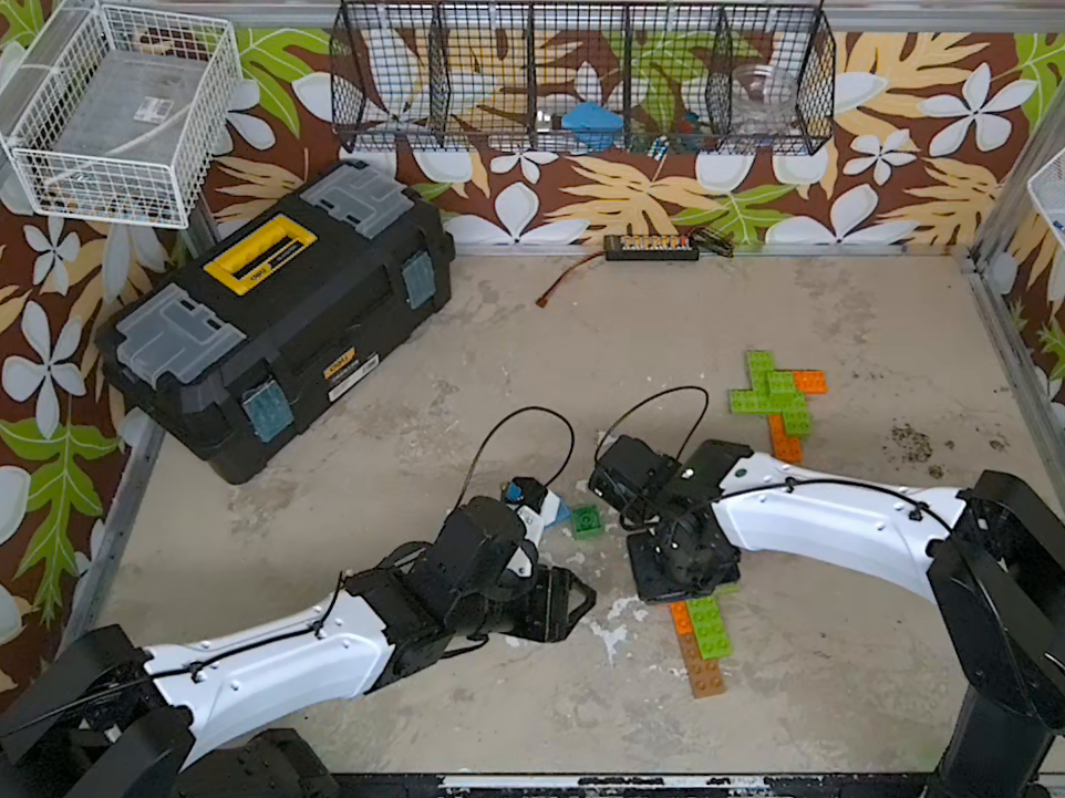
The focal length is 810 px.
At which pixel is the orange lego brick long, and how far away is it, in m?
(782, 445), 1.015 m
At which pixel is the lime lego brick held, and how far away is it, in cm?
(773, 392), 103.3 cm
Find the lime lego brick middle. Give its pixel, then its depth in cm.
(752, 402), 104.5 cm
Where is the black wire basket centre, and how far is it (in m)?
(496, 63), 0.994 m
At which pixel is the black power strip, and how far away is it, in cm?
(618, 246), 122.8 cm
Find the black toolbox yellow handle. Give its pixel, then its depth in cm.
(250, 339), 90.1 cm
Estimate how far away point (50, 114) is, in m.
0.824
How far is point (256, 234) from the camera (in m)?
1.003
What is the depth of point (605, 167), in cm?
114.9
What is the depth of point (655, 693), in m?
0.836
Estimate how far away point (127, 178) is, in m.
0.784
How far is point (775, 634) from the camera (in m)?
0.875
